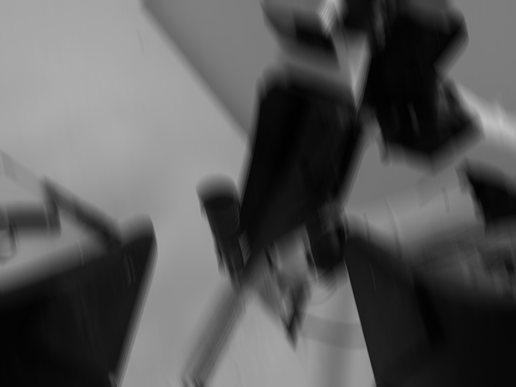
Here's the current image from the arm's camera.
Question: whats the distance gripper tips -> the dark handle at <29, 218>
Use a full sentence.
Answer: The distance from the fingertips to the dark handle at <29, 218> is 11.4in.

